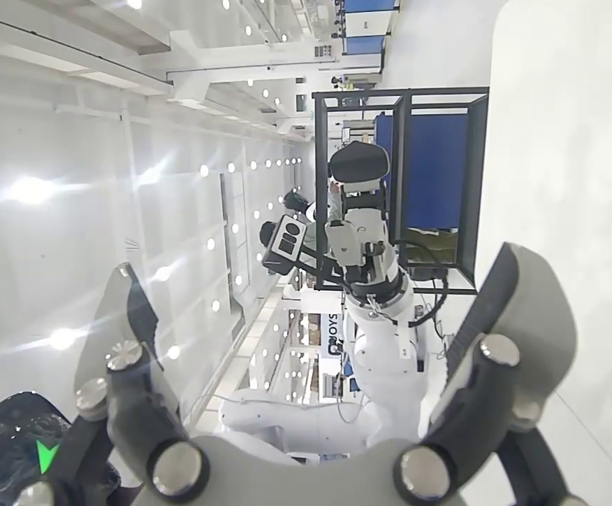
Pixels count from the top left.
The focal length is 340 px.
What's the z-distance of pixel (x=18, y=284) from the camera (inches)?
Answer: 129.9
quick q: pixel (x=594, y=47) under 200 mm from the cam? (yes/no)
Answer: no
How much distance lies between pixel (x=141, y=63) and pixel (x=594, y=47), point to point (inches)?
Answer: 245.7
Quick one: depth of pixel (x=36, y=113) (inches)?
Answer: 138.9
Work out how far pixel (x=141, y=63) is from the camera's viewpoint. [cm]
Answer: 509.5
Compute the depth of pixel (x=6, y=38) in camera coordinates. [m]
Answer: 2.942
